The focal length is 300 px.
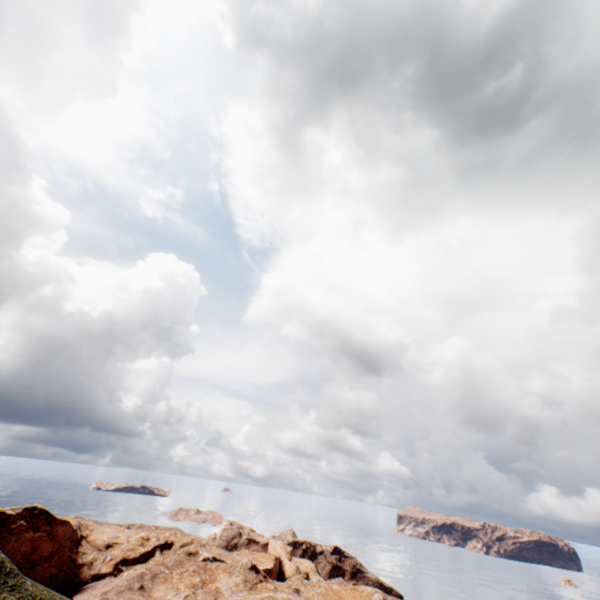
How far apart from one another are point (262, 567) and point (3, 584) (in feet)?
163

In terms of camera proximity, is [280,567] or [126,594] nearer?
[126,594]

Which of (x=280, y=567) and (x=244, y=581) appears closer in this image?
(x=244, y=581)

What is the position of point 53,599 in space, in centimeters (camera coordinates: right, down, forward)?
(-2566, 3123, 3128)

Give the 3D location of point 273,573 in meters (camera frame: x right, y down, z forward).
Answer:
(-5.74, 58.70, 64.44)

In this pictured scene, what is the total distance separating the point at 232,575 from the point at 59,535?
27058mm

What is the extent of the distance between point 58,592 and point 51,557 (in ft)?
18.9

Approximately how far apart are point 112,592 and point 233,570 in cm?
2146

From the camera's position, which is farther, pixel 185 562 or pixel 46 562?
pixel 185 562

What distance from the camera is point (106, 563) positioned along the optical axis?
4997cm

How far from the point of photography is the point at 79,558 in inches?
1865

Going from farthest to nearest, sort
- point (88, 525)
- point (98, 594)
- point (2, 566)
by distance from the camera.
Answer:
point (88, 525) > point (98, 594) > point (2, 566)

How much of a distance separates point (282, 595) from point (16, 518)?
3755 cm

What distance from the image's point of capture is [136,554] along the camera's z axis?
54719 millimetres

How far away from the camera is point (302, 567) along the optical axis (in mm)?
71875

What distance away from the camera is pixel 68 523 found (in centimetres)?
4581

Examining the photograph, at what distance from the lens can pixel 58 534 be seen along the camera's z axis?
144ft

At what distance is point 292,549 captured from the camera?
257 feet

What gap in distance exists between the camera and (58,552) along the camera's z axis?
4281 centimetres

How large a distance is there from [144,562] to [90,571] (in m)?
10.8

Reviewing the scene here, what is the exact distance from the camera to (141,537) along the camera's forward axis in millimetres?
61156

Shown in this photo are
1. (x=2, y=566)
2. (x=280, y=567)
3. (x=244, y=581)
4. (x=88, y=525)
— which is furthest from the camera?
(x=280, y=567)

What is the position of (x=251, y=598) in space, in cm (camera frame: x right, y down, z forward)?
(-603, 3729, 3747)
